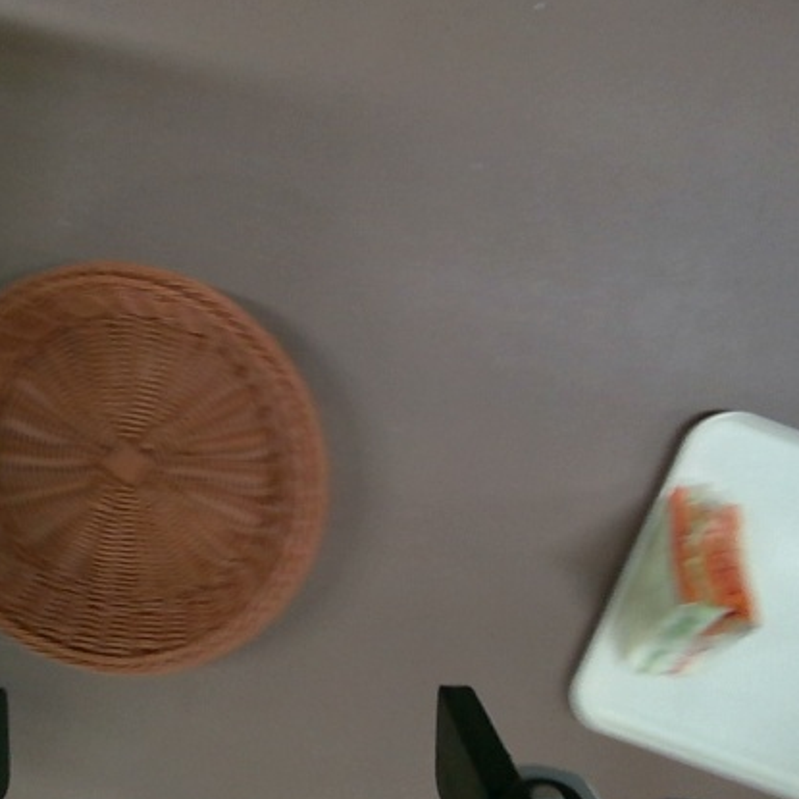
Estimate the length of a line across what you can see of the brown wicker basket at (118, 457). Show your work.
True span ≈ 28.9 cm
Opposite edges: (103, 668), (134, 265)
Span in the image = sqrt((134 - 103)^2 + (668 - 265)^2) = 404 px
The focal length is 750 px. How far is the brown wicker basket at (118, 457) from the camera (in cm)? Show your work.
Distance = focal length * true span / span in the image = 750 * 28.9 / 404 = 53.7 cm
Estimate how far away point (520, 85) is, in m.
0.520
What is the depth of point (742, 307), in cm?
53.3
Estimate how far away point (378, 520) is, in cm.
56.4
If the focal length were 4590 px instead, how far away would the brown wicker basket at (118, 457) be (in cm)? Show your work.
Distance = focal length * true span / span in the image = 4590 * 28.9 / 404 = 328.3 cm
